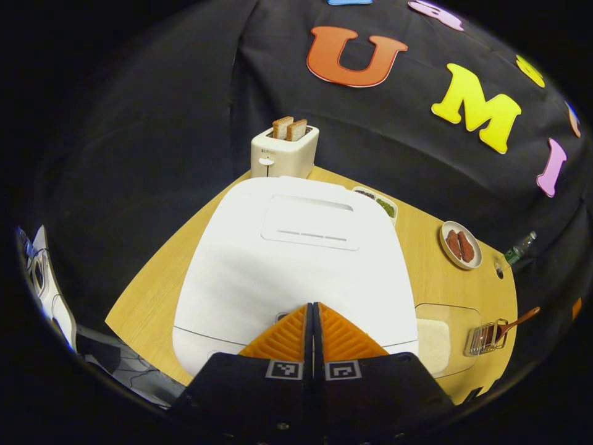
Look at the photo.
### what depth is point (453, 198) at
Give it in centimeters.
56.8 centimeters

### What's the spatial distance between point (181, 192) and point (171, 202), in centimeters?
6.2 centimeters

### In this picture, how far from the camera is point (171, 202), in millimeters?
669 millimeters

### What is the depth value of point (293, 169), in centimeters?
41.6 centimeters

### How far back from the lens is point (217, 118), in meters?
0.586 meters

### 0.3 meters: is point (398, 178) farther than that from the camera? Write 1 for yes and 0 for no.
1

